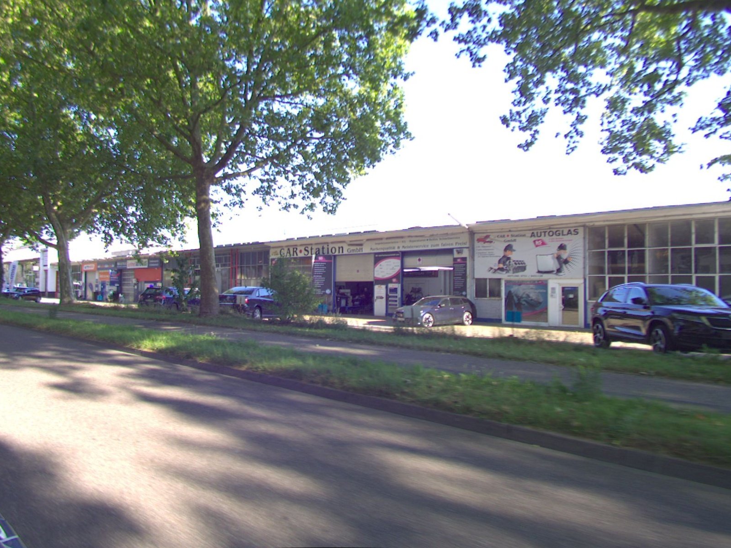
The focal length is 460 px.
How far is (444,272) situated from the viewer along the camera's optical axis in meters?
35.3

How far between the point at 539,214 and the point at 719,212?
6.83 m

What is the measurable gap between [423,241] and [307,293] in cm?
1419

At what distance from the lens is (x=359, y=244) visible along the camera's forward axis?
3068cm

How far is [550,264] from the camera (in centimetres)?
2338

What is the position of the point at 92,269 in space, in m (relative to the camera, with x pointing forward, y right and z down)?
(57.63, -35.86, -0.61)

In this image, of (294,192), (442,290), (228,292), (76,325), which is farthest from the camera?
(442,290)

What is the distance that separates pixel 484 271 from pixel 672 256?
11325mm

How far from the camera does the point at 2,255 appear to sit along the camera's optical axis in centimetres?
3490

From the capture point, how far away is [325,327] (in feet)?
38.2

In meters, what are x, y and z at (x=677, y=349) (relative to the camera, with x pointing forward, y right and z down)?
(8.41, 5.44, 1.28)

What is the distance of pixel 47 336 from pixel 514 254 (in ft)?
68.6

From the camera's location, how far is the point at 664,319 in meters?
9.71

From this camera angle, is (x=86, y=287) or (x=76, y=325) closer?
(x=76, y=325)

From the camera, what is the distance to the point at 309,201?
2169 cm

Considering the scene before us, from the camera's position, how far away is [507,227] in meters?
24.7

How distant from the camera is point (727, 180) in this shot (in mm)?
13200

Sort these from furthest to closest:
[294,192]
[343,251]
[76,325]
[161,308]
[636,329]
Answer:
1. [343,251]
2. [294,192]
3. [161,308]
4. [76,325]
5. [636,329]

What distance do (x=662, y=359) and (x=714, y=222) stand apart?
16.0 metres

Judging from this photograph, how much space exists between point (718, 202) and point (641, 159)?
873 centimetres

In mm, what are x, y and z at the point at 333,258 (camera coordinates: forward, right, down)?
(32140, -2291, -1070)

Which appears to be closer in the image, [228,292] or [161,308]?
[228,292]

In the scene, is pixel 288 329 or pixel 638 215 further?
pixel 638 215
